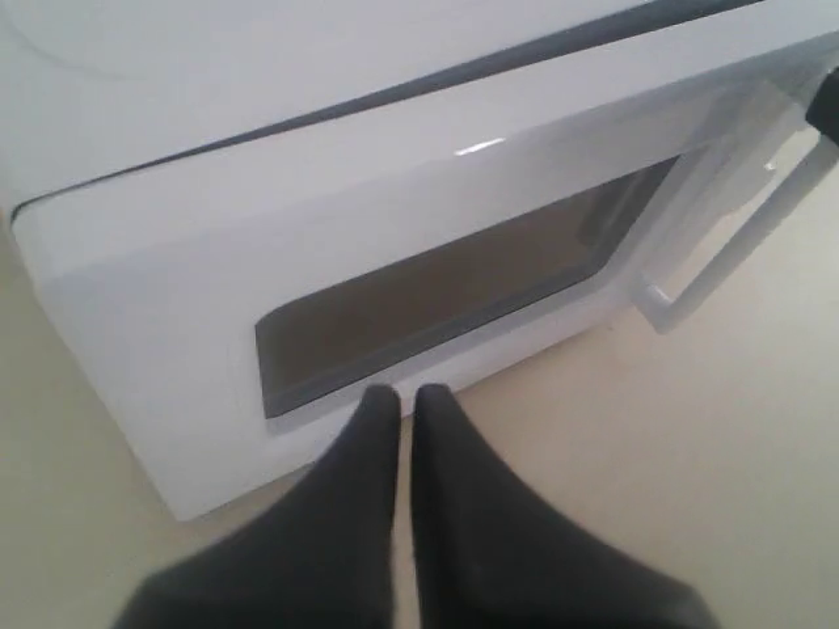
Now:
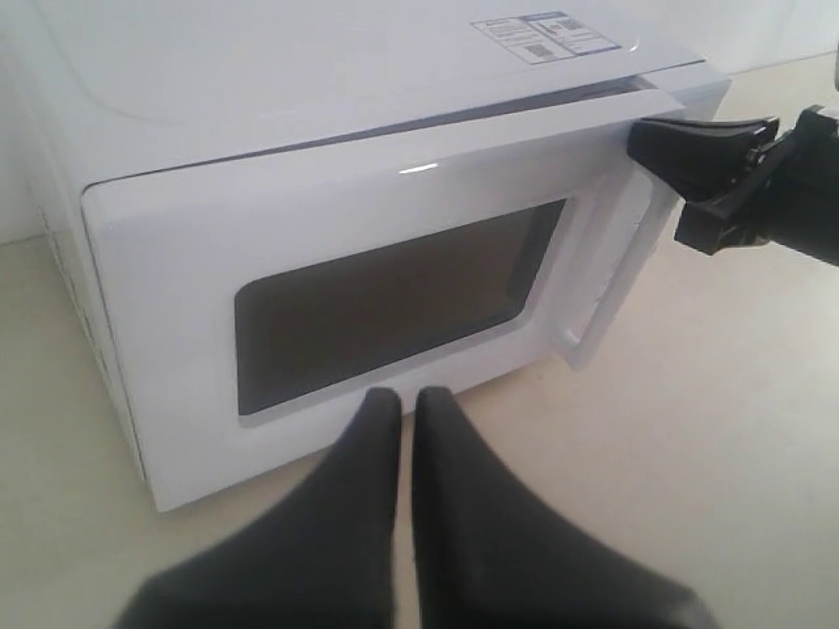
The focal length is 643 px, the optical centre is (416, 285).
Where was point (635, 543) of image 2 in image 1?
[726, 533]
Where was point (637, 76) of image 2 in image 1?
out of view
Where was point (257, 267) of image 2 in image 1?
[285, 291]
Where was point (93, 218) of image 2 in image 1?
[32, 263]
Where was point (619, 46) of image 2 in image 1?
out of view
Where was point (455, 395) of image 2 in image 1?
[513, 355]
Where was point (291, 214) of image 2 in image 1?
[332, 223]
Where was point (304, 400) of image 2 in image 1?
[344, 396]
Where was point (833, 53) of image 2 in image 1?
out of view
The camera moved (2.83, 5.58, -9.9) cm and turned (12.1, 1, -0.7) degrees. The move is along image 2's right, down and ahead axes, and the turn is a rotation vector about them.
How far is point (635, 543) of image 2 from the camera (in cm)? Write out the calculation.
In image 1: (726, 533)
Lens distortion: small
Corrected for the turn = (726, 533) rotated by (-12.1, -1, 0.7) degrees = (743, 707)
Parallax in y = 707 - 543 = 164 px
Pixels from centre = 707 - 285 = 422 px
Depth = (focal length * move down - pixels from centre * move ahead) / parallax = (643 * 5.58 - 422 * (-9.9)) / 164 = (3587.94 - (-4177.8)) / 164 = 7765.74 / 164 = 47.4 cm
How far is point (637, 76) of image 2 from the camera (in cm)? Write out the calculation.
In image 1: out of view, so can't triangulate
Estimated depth ≈ 42.0 cm
